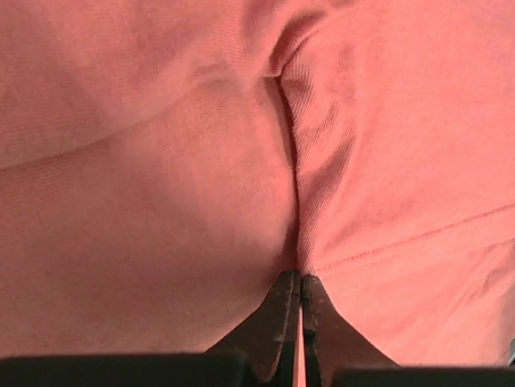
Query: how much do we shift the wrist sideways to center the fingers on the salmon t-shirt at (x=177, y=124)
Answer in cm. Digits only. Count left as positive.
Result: +2.8
